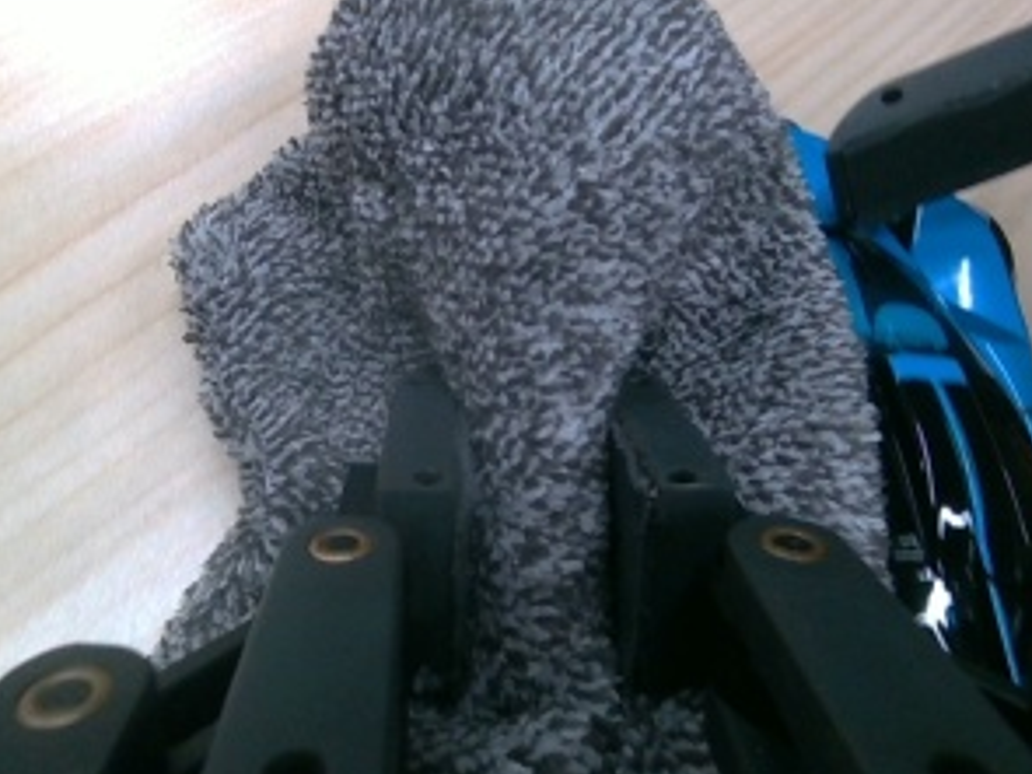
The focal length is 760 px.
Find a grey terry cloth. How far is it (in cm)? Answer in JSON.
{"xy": [526, 222], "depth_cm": 7.7}
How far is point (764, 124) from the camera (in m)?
0.09
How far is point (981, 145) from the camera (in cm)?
11.5
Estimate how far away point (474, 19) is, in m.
0.08
